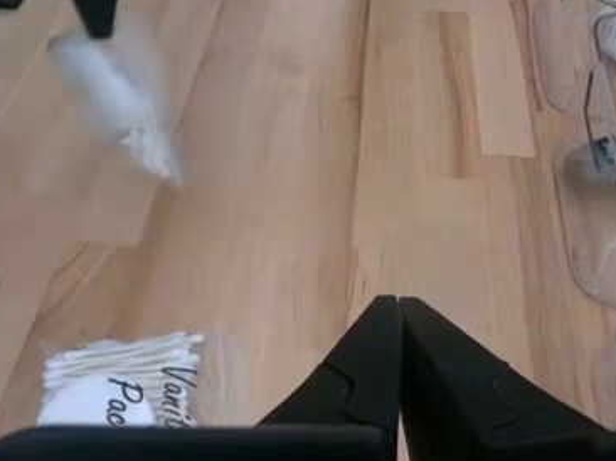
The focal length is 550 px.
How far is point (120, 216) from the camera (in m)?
0.36
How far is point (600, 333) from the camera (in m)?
0.34
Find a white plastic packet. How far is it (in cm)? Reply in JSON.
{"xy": [116, 382], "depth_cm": 28.0}
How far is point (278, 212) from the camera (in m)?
0.37
